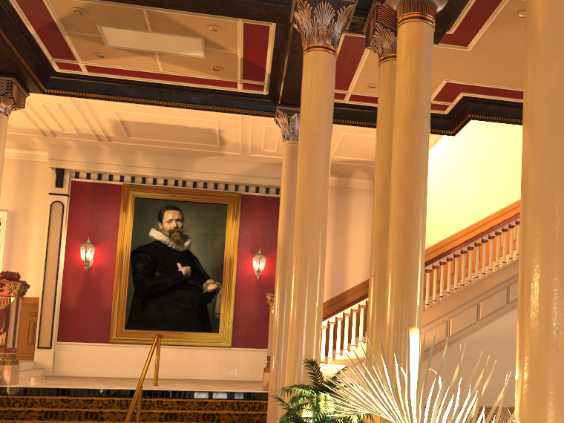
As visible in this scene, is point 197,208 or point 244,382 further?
point 197,208

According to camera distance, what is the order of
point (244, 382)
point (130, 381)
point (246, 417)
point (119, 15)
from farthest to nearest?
point (244, 382) > point (130, 381) > point (246, 417) > point (119, 15)

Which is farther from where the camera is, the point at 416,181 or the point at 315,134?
the point at 315,134

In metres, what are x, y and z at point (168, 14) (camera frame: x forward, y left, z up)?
(8.43, 1.37, 2.34)

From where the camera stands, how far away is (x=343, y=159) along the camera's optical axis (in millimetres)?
13965

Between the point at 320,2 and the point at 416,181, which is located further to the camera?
the point at 320,2

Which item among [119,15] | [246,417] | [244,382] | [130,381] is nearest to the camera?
[119,15]

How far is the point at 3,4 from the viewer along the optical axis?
848cm

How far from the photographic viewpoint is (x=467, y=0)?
736 cm

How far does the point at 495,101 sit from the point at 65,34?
613 cm

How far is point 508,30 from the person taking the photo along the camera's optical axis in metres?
7.97

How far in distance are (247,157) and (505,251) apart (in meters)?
5.94

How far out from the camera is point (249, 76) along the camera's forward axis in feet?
32.7

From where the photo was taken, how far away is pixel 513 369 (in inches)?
433

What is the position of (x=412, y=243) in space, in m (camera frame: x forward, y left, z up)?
(5.79, -1.19, -0.28)

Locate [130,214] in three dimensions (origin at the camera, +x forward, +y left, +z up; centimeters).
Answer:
(1466, 323, -11)

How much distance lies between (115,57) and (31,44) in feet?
3.41

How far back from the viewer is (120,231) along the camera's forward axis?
14.6m

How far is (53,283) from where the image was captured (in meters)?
14.2

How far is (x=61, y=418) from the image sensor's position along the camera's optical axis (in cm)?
958

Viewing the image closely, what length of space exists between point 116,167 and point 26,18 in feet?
19.1

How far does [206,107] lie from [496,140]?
27.4ft

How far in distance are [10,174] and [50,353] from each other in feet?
13.1
